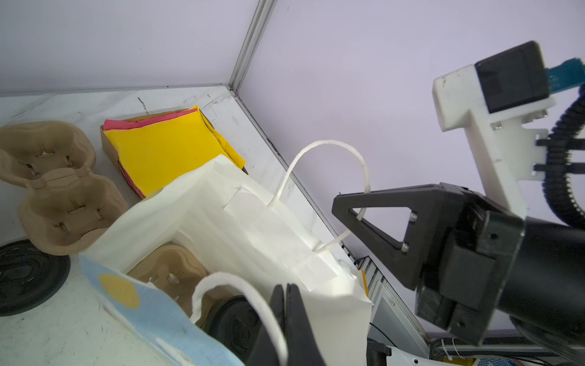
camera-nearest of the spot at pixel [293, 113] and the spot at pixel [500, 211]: the spot at pixel [500, 211]
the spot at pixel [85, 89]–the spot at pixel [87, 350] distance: 0.483 metres
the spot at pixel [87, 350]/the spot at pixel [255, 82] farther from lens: the spot at pixel [255, 82]
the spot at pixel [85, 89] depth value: 0.463 metres
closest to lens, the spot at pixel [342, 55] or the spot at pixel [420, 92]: the spot at pixel [420, 92]
